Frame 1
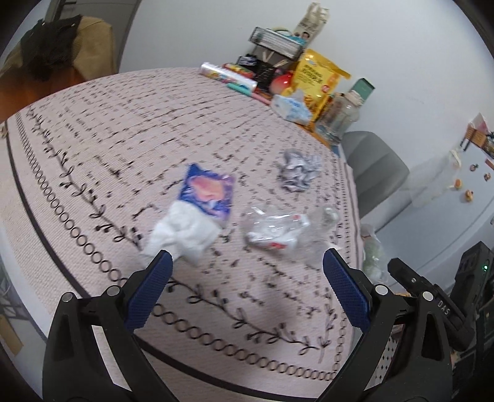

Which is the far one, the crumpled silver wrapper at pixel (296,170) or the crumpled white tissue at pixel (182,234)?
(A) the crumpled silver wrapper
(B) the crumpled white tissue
(A)
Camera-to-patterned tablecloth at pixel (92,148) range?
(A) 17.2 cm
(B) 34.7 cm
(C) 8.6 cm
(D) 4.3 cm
(A)
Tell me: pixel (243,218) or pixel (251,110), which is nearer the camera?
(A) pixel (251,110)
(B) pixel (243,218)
(B)
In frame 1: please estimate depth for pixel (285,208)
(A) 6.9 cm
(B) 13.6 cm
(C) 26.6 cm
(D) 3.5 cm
(C)
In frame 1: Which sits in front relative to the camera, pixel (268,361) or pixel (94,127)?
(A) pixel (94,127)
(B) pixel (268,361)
(B)
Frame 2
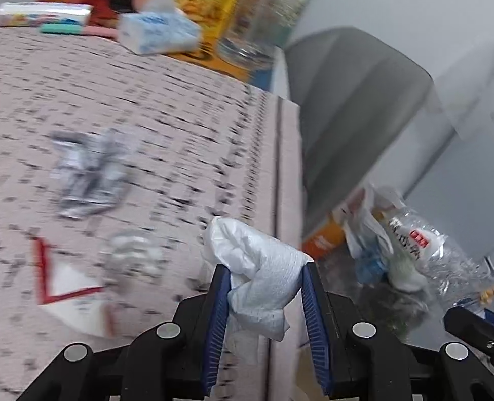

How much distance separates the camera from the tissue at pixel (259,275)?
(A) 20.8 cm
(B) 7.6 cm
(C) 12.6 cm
(C)
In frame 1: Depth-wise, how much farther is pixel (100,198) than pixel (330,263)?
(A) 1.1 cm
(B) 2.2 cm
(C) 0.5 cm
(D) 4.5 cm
(D)
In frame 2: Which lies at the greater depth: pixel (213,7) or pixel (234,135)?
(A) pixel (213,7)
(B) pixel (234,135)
(A)
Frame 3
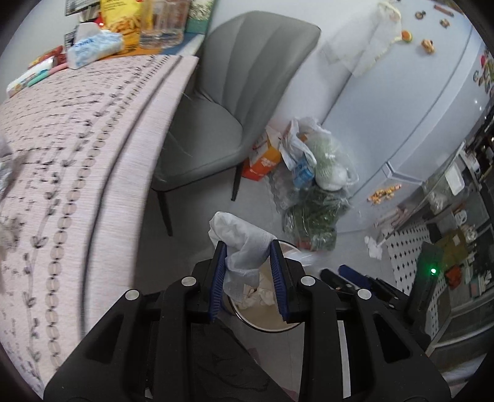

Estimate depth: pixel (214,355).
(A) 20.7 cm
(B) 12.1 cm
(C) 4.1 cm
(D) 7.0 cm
(A)
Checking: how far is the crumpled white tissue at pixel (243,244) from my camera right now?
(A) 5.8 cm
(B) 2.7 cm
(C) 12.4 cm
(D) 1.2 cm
(C)
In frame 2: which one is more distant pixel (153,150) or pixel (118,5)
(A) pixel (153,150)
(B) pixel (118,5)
(B)
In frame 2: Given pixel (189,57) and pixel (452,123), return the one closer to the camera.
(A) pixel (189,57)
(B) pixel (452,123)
(A)
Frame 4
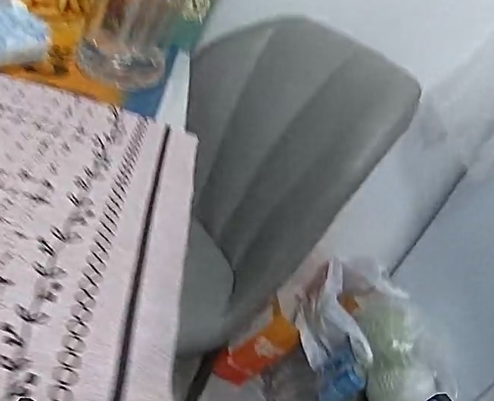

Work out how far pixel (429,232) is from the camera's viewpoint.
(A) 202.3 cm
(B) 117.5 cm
(B)
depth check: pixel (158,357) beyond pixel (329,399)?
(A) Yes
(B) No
(B)
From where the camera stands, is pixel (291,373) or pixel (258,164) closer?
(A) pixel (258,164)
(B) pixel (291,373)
(A)
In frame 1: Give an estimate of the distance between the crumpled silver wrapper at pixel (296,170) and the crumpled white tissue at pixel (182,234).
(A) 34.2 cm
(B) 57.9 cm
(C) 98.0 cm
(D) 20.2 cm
(D)
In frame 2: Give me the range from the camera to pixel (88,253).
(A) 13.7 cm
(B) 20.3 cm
(B)
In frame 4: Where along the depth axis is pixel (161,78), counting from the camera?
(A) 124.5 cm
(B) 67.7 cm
(B)
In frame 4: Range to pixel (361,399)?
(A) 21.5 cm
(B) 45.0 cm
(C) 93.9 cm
(C)
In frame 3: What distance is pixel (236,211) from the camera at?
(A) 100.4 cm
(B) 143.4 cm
(A)
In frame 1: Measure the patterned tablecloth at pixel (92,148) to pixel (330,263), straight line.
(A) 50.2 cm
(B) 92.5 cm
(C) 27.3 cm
(C)
